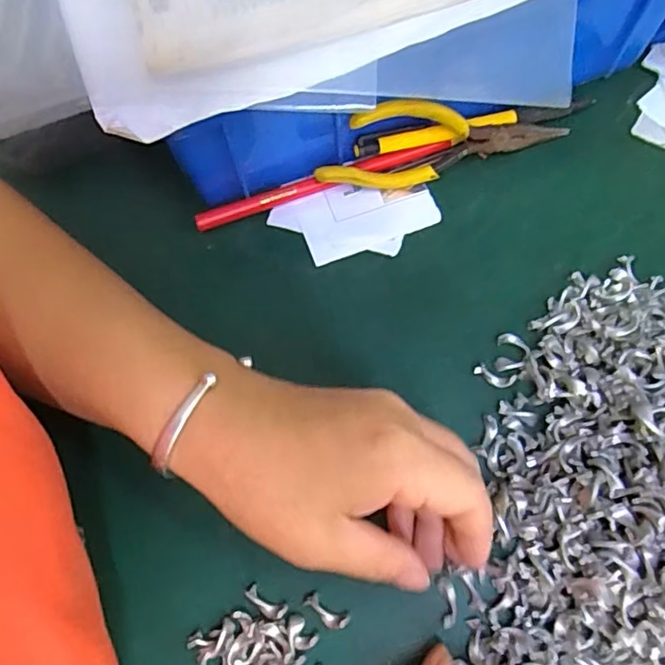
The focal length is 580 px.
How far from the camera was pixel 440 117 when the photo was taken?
11.92 inches

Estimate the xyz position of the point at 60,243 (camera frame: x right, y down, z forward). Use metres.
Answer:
(-0.117, -0.038, 0.251)

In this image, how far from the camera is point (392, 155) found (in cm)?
32.3

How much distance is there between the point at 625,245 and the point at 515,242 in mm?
57

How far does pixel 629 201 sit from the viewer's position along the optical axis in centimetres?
31.6

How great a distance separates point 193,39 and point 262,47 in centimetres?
2.9

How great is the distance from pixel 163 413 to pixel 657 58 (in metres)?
0.343

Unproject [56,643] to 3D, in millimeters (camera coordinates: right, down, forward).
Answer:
(-90, 101, 189)

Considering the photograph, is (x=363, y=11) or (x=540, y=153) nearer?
(x=363, y=11)

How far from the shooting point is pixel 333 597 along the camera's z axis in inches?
10.28

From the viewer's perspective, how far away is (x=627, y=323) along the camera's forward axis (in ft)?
0.893

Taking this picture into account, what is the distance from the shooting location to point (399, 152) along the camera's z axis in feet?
1.059

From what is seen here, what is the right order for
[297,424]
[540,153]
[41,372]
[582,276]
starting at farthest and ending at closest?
[540,153] > [582,276] > [41,372] > [297,424]

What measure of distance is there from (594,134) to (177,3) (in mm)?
233

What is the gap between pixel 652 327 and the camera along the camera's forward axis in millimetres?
270

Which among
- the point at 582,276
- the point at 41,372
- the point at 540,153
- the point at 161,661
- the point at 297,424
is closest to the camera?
the point at 297,424

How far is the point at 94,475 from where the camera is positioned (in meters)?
0.279

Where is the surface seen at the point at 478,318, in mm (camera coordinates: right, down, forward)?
(75, -7, 298)

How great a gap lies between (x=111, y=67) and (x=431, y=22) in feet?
0.441

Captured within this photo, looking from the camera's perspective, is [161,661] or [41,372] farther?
[161,661]

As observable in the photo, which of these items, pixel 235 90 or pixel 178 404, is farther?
pixel 235 90

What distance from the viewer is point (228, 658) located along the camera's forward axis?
24.9 cm

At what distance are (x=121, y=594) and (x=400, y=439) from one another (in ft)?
0.518
